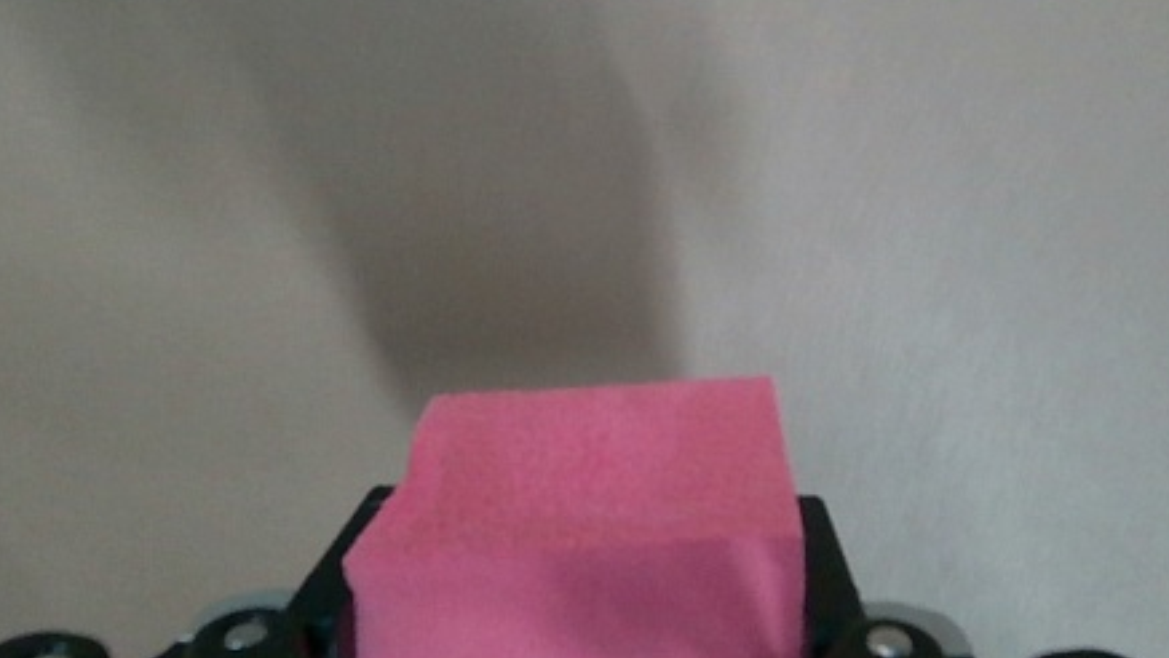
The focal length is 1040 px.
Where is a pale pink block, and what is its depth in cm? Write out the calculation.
Position in the image: (579, 568)
Endpoints: (356, 615), (800, 593)
Span in the image = √((800 - 356)² + (615 - 593)²) = 445 px
Real span ≈ 5.6 cm
Depth = focal length · real span / span in the image = 1040 · 5.6 / 445 = 13.1 cm
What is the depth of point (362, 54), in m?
0.230
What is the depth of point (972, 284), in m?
0.240
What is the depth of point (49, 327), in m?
0.241
